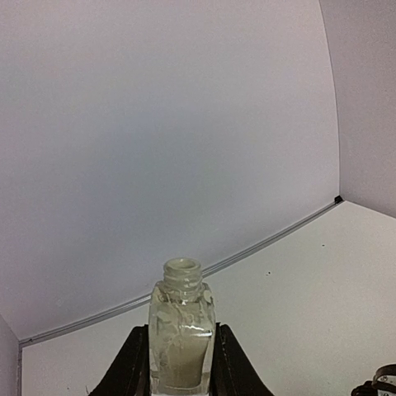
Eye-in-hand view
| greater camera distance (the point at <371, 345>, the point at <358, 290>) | The point at <358, 290> |
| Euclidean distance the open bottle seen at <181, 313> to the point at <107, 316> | 0.656 m |
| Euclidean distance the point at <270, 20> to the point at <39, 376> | 1.048 m |
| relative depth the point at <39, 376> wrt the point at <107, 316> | -0.185 m |
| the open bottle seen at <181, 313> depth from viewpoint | 0.083 m |
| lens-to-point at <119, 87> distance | 0.538 m |
